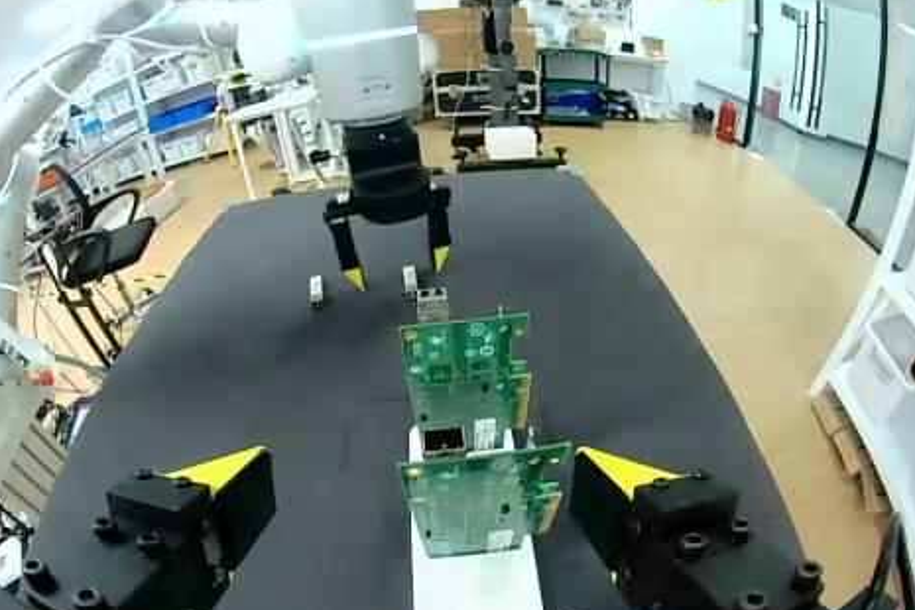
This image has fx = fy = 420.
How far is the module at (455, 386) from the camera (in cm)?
23.4
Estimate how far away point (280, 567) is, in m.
0.233
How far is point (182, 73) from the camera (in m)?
2.931
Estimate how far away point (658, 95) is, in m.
3.746
